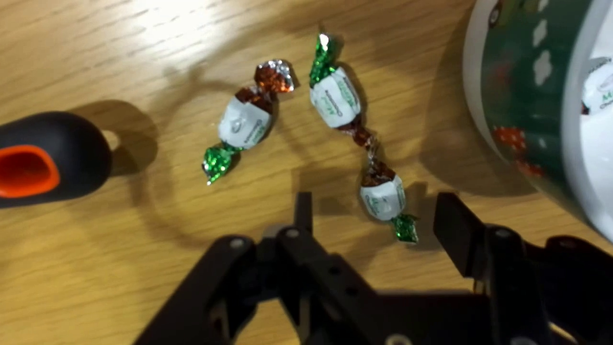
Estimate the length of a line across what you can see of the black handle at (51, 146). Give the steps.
Real span ≈ 3.5 cm
Edges: (47, 112), (58, 200)
Span in the image = √((58 − 47)² + (200 − 112)²) = 89 px
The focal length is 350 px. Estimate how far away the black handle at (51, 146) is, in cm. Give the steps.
Depth = focal length × real span / span in the image = 350 × 3.5 / 89 = 13.8 cm
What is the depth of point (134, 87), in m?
0.161
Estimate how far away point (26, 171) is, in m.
0.140
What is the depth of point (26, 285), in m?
0.204
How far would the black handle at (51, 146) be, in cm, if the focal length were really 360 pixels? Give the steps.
Depth = focal length × real span / span in the image = 360 × 3.5 / 89 = 14.2 cm
